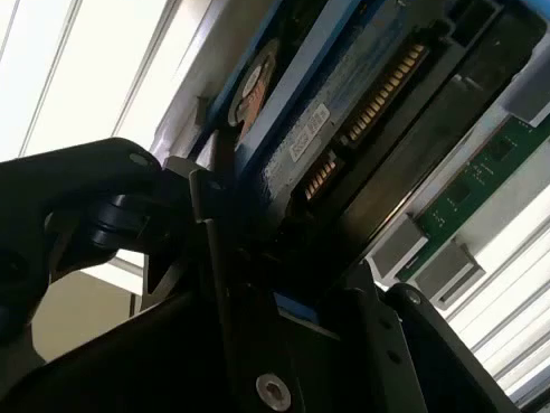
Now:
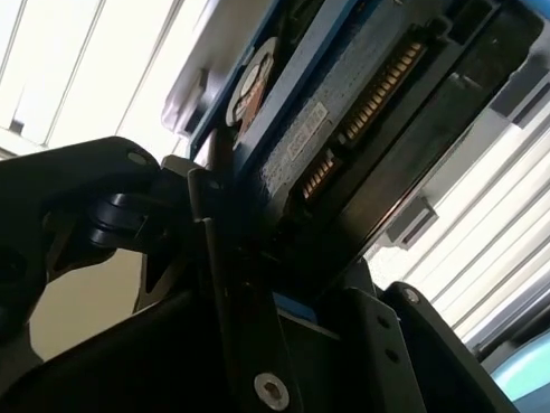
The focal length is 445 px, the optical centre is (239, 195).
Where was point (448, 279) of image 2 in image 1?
[488, 330]
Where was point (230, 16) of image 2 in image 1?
[234, 34]
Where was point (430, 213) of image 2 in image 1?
[475, 267]
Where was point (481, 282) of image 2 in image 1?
[522, 337]
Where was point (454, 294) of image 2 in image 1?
[494, 347]
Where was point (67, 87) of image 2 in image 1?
[33, 119]
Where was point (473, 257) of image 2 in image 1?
[515, 311]
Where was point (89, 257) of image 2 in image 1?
on the gripper
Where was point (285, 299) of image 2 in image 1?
on the gripper
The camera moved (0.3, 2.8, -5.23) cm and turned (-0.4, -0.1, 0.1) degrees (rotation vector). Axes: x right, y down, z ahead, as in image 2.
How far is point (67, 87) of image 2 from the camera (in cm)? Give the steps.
In image 1: (33, 119)
Lens distortion: small
Without the rotation = (33, 119) rotated by (0.4, 0.1, -0.1) degrees = (34, 116)
Parallax in x = 34 - 67 = -33 px
Pixels from centre = 34 - 239 = -205 px
Depth = (focal length * move right - pixels from centre * move ahead) / parallax = (445 * 0.3 - (-205) * (-5.23)) / (-33) = (133.5 - 1072.15) / (-33) = -938.65 / (-33) = 28.4 cm
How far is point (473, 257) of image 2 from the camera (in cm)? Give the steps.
In image 1: (515, 311)
Lens distortion: small
Without the rotation = (515, 311) rotated by (0.4, 0.1, -0.1) degrees = (516, 307)
Parallax in y = 307 - 257 = 50 px
Pixels from centre = 307 - 195 = 112 px
Depth = (focal length * move down - pixels from centre * move ahead) / parallax = (445 * 2.8 - 112 * (-5.23)) / 50 = (1246 - (-585.76)) / 50 = 1831.76 / 50 = 36.6 cm
